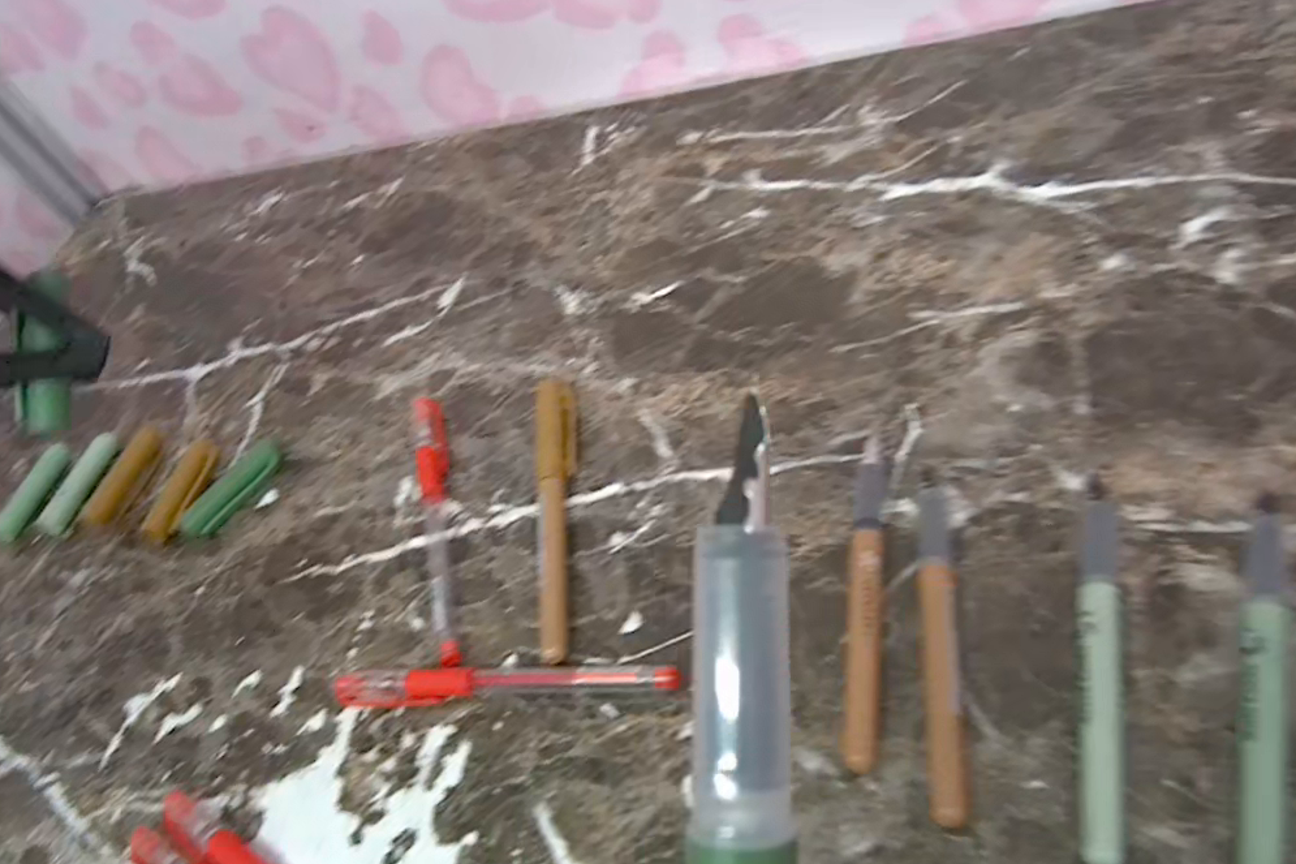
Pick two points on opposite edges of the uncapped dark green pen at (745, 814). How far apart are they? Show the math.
Actual size ~ 1.0 cm
Edges: (689, 814), (791, 814)
Size in pixels = 791 - 689 = 102 px
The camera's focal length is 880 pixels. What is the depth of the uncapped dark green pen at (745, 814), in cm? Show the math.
Distance = focal length * actual size / size in pixels = 880 * 1.0 / 102 = 8.6 cm
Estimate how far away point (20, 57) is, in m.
0.695
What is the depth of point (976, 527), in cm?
32.3
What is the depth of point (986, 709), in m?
0.284
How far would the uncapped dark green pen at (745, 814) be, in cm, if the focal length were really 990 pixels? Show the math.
Distance = focal length * actual size / size in pixels = 990 * 1.0 / 102 = 9.7 cm
